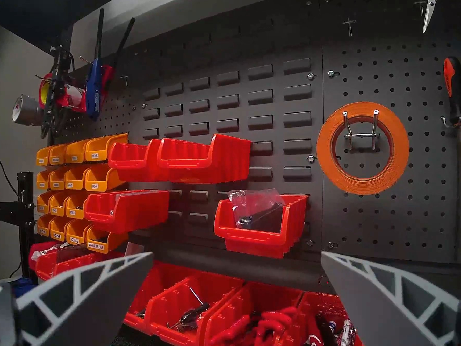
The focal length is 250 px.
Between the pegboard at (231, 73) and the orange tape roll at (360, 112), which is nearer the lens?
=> the orange tape roll
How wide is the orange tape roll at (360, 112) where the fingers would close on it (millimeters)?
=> About 112 mm, judging by the image.
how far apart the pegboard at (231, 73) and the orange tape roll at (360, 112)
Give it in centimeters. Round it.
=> approx 31 cm
